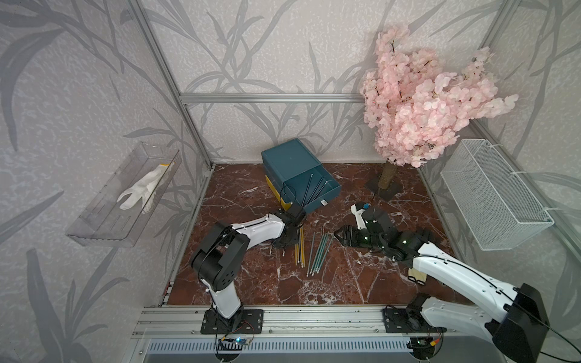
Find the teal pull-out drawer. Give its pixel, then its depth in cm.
(310, 188), 92.5 cm
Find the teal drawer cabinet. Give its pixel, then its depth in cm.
(283, 161), 93.5 cm
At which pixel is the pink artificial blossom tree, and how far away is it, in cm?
(415, 107), 62.2 cm
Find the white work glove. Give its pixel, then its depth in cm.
(146, 188), 64.8 cm
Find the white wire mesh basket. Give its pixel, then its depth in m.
(501, 215), 0.624 m
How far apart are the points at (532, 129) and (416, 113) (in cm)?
37.3
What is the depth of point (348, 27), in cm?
78.6
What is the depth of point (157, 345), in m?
0.713
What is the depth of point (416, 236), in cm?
56.9
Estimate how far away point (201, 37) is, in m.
0.799
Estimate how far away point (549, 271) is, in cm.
62.2
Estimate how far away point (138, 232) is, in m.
0.613
